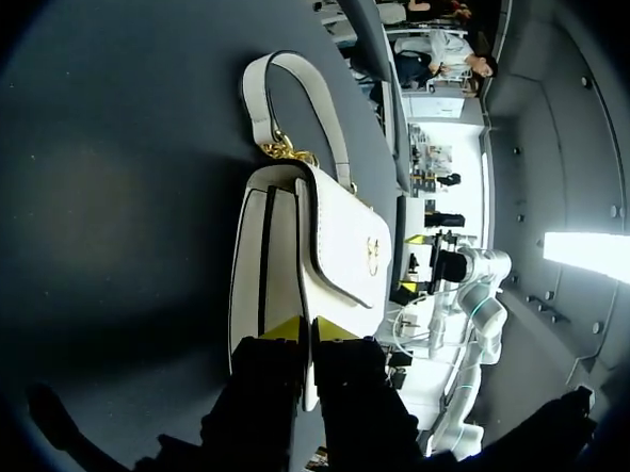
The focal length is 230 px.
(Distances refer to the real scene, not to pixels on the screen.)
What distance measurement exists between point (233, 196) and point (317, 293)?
70 millimetres

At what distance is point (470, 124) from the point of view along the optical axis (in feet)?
12.487

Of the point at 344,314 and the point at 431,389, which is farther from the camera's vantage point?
the point at 431,389

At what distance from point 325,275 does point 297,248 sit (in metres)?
0.020

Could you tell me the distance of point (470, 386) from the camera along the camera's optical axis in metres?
0.547

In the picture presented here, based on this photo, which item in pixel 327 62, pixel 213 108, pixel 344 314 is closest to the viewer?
pixel 213 108

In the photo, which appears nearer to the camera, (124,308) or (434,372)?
(124,308)

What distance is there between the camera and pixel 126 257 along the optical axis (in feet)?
0.216

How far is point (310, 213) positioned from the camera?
0.376 feet

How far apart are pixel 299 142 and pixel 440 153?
573.5cm

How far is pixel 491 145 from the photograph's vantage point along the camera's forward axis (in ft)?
12.337

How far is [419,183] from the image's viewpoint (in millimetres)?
4720

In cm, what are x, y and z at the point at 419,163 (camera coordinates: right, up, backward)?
(252.7, 174.8, -484.5)

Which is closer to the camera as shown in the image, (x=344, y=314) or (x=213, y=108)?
(x=213, y=108)

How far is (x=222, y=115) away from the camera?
0.341ft

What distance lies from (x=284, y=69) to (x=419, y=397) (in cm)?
664.1

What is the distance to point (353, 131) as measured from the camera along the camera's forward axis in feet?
1.050

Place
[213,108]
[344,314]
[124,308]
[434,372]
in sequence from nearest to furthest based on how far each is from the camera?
[124,308] → [213,108] → [344,314] → [434,372]

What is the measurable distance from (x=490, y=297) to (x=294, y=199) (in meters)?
0.667

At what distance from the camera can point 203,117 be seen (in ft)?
0.306

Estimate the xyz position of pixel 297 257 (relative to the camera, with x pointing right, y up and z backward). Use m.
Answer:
(-0.008, -0.010, -0.110)

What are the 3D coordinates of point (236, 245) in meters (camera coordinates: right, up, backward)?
(-0.042, -0.005, -0.116)

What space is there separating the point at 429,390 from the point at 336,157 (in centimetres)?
635.7
